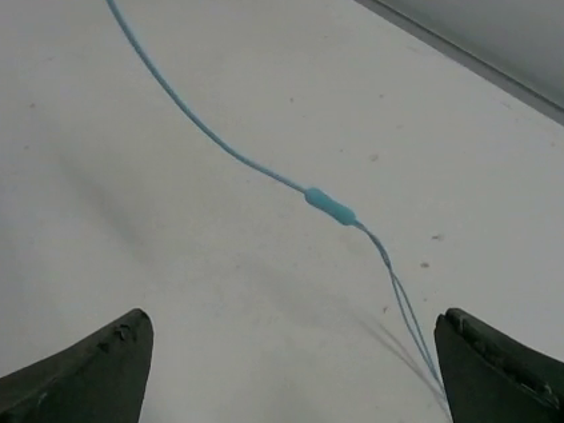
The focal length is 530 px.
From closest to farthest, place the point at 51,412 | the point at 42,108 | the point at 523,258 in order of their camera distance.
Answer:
1. the point at 51,412
2. the point at 523,258
3. the point at 42,108

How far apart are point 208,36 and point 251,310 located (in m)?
0.320

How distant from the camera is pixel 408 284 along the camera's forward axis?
34.3 centimetres

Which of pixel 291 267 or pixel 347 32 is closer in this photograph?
pixel 291 267

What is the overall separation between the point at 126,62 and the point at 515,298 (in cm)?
40.0

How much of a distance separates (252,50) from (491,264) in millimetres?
310

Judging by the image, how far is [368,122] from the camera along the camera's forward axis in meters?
0.453

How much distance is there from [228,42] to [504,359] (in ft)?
1.592

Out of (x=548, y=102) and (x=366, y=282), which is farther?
(x=548, y=102)

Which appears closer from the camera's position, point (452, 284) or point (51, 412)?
point (51, 412)

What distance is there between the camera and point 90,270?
0.351 m

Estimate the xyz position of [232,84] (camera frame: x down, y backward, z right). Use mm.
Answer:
(-115, -486, -45)

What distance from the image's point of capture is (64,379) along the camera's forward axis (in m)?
0.094

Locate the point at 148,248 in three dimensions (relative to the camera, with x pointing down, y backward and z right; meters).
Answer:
(0.026, -0.363, -0.092)

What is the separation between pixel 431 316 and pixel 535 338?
0.065 metres

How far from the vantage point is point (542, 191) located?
0.400 metres

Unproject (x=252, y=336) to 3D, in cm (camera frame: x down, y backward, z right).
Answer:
(7.7, -31.8, -1.8)

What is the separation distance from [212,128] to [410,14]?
0.315 meters

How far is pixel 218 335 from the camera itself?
1.045ft

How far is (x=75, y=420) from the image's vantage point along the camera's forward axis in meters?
0.096

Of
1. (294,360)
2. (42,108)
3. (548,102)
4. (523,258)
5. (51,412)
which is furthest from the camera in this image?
(548,102)

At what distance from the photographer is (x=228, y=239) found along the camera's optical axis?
1.210 feet

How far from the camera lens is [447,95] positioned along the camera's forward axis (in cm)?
48.0
